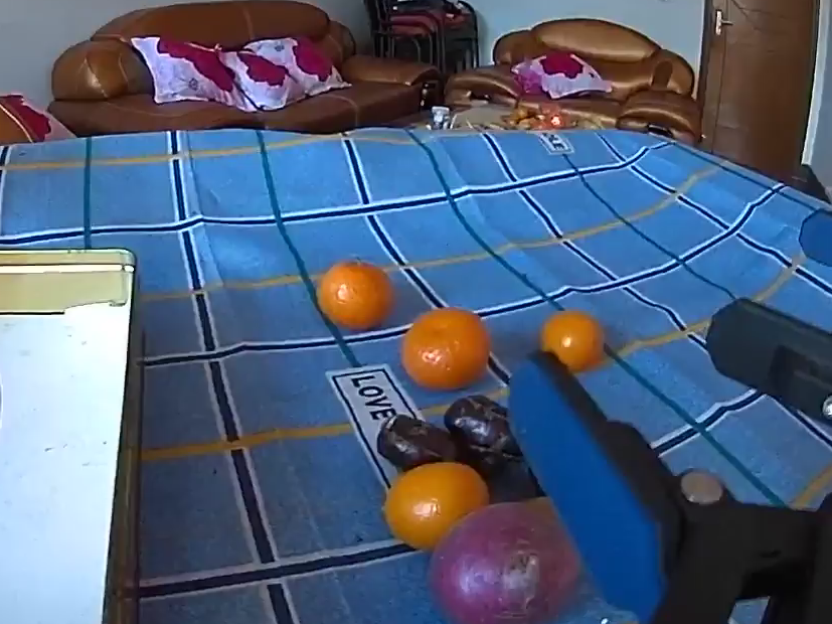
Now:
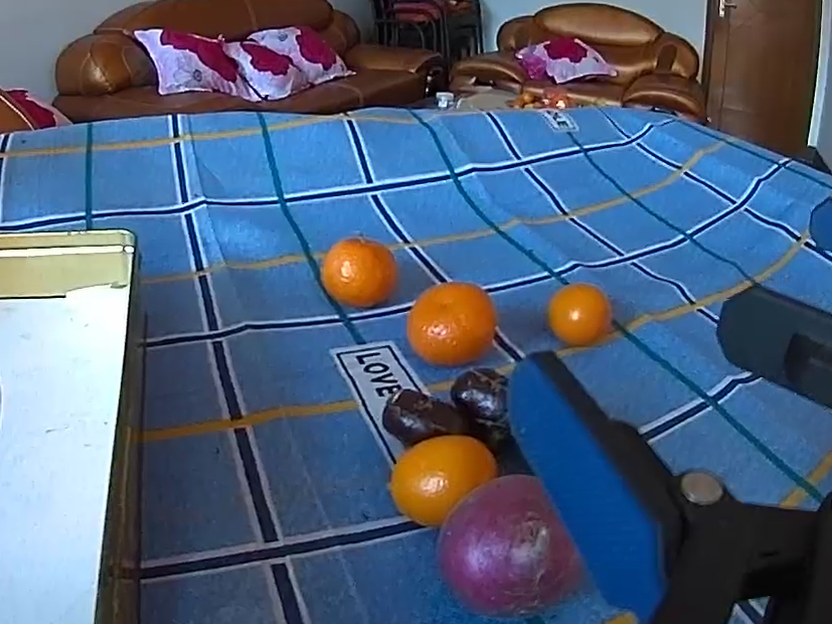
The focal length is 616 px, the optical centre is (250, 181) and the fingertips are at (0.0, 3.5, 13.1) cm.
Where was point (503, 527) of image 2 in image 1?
[494, 554]
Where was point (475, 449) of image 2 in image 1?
[467, 475]
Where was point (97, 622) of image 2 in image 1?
out of view
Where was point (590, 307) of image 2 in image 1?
[582, 332]
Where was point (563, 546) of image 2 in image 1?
[553, 569]
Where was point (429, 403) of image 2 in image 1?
[423, 429]
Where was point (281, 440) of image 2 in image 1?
[277, 461]
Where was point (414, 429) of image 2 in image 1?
[409, 455]
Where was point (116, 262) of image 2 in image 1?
[114, 280]
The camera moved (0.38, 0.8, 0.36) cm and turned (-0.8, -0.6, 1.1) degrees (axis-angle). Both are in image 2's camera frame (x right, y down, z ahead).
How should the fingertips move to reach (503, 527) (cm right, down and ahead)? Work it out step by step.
In image 1: (494, 554)
Lens distortion: too large to triangulate
Depth ≈ 15.1 cm
Right of the camera ≈ 7.6 cm
Down from the camera ≈ 10.3 cm
Offset = (right, down, depth) - fingertips = (7.6, 10.3, 15.1) - (0.0, 3.5, 13.1) = (7.6, 6.8, 2.0) cm
Would the fingertips close on that exact spot? no
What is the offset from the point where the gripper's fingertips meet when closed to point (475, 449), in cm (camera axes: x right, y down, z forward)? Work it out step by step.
In image 1: (467, 475)
Lens distortion: too large to triangulate
Depth ≈ 20.2 cm
Right of the camera ≈ 8.4 cm
Down from the camera ≈ 9.9 cm
Offset = (right, down, depth) - fingertips = (8.4, 9.9, 20.2) - (0.0, 3.5, 13.1) = (8.4, 6.4, 7.1) cm
Would the fingertips close on that exact spot? no
